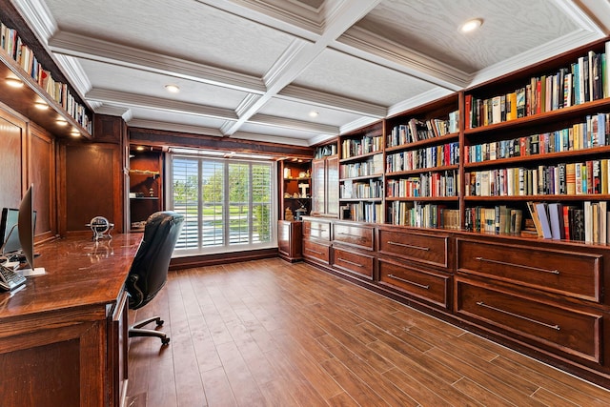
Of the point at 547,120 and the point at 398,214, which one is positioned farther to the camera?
the point at 398,214

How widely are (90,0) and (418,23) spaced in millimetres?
2024

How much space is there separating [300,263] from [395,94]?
3252 millimetres

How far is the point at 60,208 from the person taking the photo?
3.06m

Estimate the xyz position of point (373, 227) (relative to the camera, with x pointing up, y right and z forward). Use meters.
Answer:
(-0.31, 0.89, 3.56)

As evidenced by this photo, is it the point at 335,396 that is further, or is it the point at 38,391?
the point at 335,396

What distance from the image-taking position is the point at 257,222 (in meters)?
5.64

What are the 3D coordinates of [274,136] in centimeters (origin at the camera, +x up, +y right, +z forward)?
(121, -55, 495)

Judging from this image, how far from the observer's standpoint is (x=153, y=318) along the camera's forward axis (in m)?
2.52

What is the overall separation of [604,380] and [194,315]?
10.7ft

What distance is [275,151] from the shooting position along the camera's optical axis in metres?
5.05

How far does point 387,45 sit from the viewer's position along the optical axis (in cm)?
202

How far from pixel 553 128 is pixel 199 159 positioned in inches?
194

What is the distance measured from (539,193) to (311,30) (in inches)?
87.2

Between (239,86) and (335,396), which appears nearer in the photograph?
(335,396)

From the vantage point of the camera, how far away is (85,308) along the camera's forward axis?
1.03 m

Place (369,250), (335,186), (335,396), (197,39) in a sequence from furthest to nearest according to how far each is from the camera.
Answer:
(335,186), (369,250), (197,39), (335,396)

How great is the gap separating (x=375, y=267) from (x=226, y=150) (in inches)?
119

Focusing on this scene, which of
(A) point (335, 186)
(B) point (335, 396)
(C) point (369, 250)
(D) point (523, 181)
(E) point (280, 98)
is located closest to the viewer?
(B) point (335, 396)

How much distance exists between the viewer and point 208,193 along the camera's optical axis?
518cm

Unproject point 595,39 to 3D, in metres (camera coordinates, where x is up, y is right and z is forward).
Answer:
(1.14, 2.01, 1.88)

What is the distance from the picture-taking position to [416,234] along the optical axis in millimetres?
3014

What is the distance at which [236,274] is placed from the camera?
4.32 meters
